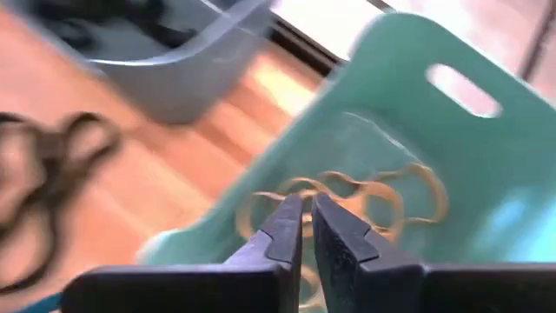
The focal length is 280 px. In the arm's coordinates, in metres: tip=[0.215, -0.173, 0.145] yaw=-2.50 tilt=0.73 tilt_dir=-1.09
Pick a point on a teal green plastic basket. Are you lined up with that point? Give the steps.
Teal green plastic basket: at (383, 122)
Going straight down, the gripper lands at: (270, 238)
Offset right in the picture ~ 0.116 m
Offset up in the picture ~ 0.118 m
Picture right, in the arm's axes = (cos(yaw), sin(yaw)) = (cos(-2.50), sin(-2.50)) = (-0.801, -0.598)
Picture up, in the arm's axes = (-sin(yaw), cos(yaw)) = (0.598, -0.801)
Move = offset right * picture right + offset up * picture up = 0.116 * (-0.801, -0.598) + 0.118 * (0.598, -0.801) = (-0.022, -0.164) m
New position = tip + move = (0.215, -0.173) + (-0.022, -0.164) = (0.193, -0.337) m
Length of the move = sqrt((-0.022)**2 + (-0.164)**2) = 0.165 m
Lined up (within 0.02 m)? 0.165 >= 0.02, so no
